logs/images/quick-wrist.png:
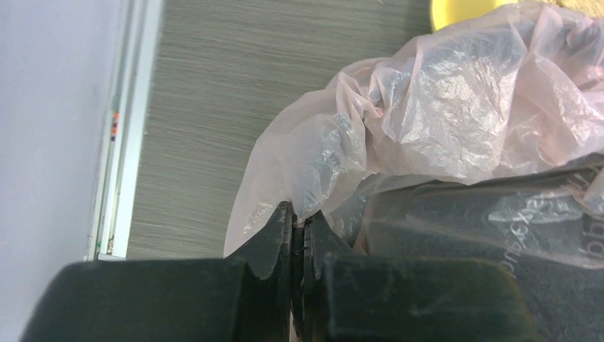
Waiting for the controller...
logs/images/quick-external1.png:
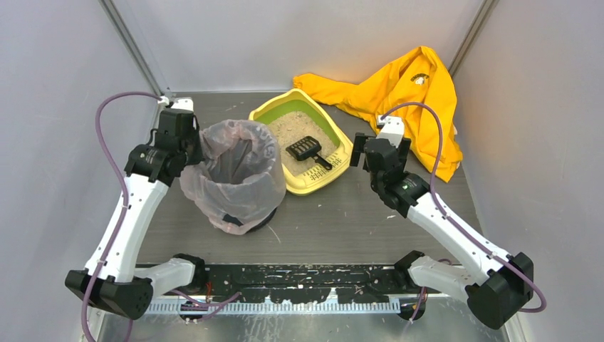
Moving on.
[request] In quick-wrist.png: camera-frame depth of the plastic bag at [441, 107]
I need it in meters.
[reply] 0.126 metres
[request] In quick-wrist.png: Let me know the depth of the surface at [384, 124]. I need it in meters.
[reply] 0.124 metres
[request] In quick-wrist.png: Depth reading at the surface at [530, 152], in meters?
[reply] 0.135 metres
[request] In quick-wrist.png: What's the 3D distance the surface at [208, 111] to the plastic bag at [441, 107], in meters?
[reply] 0.336 metres
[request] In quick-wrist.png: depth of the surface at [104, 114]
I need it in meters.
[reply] 0.447 metres
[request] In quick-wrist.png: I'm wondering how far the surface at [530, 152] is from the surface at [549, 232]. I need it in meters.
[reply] 0.057 metres
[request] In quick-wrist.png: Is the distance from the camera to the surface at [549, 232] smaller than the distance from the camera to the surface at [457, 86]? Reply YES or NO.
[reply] NO
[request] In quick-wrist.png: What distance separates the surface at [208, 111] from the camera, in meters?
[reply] 0.404 metres
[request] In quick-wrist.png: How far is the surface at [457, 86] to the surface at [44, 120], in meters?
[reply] 0.439 metres
